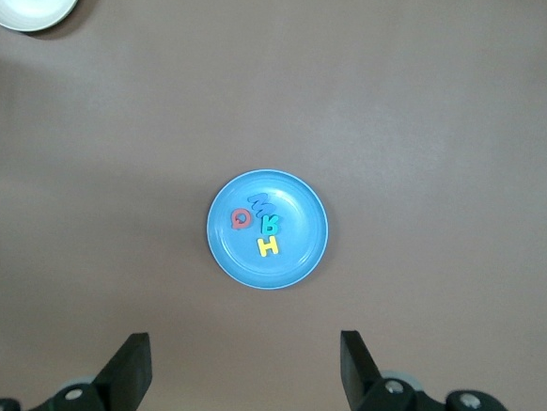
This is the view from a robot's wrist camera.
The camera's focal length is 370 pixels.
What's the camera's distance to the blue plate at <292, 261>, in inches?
approx. 24.0 inches
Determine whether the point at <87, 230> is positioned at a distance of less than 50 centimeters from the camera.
nope
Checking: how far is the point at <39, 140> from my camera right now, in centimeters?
approx. 62.6 centimeters
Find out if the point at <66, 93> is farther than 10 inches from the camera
yep
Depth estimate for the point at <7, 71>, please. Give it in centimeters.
approx. 61.8 centimeters
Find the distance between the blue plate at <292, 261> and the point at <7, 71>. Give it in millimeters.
approx. 589 millimeters
